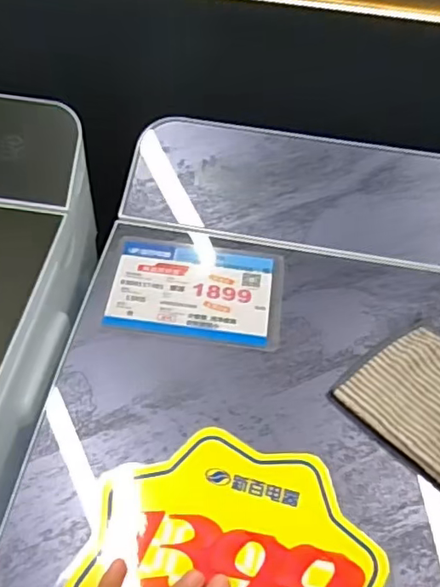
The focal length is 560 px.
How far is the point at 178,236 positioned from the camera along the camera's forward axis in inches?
21.53

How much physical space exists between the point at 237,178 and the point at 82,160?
0.540 ft

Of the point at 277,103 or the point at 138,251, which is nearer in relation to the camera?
the point at 138,251

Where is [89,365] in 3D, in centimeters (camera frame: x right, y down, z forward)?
(-10.5, 5.8, 44.3)

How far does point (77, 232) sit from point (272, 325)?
0.814 feet

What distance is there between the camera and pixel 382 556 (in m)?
0.357

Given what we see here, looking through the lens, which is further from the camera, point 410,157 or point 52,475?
point 410,157

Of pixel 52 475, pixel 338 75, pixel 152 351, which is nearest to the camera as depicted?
pixel 52 475

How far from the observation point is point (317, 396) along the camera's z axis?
0.438m

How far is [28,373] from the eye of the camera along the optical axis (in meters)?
0.500

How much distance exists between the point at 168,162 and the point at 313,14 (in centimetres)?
30.6

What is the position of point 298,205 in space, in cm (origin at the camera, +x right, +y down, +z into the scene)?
(7.6, -8.4, 56.1)

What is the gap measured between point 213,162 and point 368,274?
0.630 feet

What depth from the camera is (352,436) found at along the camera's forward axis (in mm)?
417

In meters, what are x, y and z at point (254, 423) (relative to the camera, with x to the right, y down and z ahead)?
(0.026, 0.099, 0.421)

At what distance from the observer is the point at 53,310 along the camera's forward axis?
0.545 metres

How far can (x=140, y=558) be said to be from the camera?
34.5 cm

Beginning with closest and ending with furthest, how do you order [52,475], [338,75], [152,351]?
1. [52,475]
2. [152,351]
3. [338,75]

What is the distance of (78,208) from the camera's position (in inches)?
23.37

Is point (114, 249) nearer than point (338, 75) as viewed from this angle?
Yes

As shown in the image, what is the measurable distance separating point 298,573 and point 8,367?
11.01 inches

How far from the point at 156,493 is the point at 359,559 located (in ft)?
0.468

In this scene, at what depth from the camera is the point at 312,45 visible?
752 millimetres
